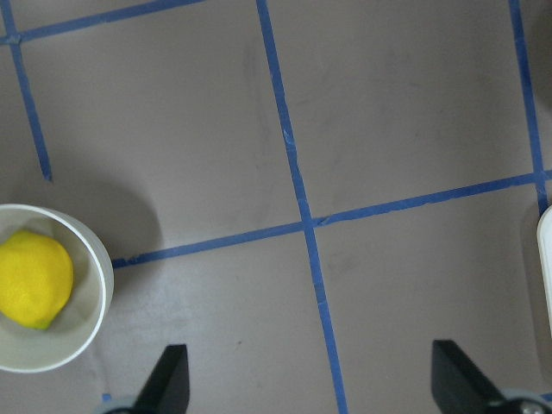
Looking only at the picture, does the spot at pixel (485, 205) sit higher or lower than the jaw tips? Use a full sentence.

The spot at pixel (485, 205) is higher in the picture.

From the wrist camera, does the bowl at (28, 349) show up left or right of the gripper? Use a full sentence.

Relative to my fingers, the bowl at (28, 349) is on my left.

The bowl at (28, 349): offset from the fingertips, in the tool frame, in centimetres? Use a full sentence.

The TCP reaches the bowl at (28, 349) after a tool-frame translation of 24.5 centimetres to the left, 9.8 centimetres down and 20.1 centimetres forward.

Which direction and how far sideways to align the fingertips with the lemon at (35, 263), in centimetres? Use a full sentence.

For the fingers to line up with the lemon at (35, 263), the hand should shift 22.9 centimetres to the left.

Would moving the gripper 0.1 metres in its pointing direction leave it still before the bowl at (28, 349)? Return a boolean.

true

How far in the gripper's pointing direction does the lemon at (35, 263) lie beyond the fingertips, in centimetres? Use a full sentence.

Projected onto the approach axis, the distance from the fingertips to the lemon at (35, 263) comes to 19.7 centimetres.

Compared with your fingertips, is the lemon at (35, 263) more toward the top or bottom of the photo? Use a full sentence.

The lemon at (35, 263) is nearer the top of the photo than the fingertips.

